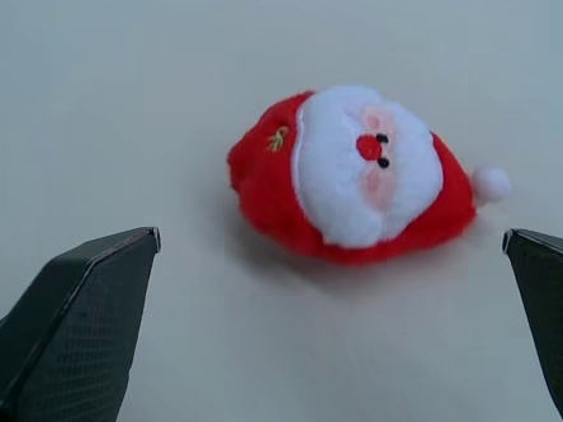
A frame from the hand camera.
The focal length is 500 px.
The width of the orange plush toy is 74 millimeters.
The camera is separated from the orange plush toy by 147 millimeters.
